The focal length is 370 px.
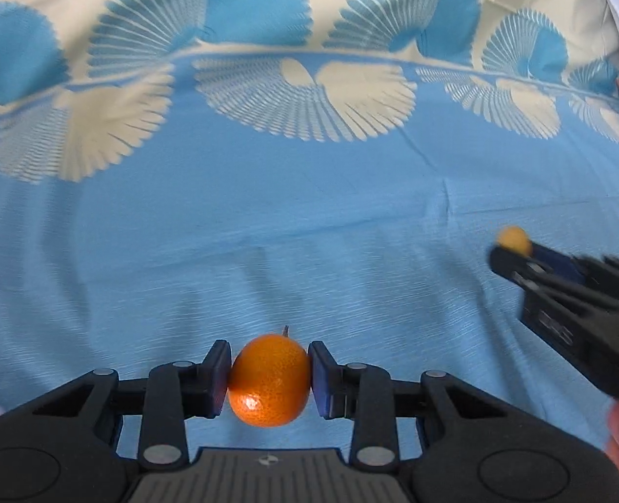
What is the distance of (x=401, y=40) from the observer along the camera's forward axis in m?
0.41

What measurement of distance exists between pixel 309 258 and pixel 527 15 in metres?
0.59

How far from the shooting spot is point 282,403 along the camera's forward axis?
123 millimetres

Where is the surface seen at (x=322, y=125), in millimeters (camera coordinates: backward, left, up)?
(-355, -15, 128)

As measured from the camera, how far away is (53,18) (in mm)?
273

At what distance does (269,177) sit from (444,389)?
252mm

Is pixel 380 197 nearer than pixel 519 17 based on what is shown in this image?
Yes

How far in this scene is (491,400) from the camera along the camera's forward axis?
3.08 inches

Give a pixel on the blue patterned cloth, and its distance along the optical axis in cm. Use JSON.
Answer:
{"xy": [282, 238], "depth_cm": 27.3}

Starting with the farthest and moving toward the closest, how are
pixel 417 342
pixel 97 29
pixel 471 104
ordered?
pixel 471 104 → pixel 97 29 → pixel 417 342

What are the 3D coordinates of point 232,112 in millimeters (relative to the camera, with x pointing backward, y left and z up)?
(-352, 77, 145)

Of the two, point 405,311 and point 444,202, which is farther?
point 444,202

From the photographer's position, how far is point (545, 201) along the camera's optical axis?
33.7cm

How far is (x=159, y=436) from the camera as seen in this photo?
0.202ft

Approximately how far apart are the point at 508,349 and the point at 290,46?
368 millimetres

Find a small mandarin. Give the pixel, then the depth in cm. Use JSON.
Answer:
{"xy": [269, 387], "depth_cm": 12.3}

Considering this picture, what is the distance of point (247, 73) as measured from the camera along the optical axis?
1.201 ft

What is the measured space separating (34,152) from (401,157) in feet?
1.23

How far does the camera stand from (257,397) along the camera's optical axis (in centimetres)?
12.2
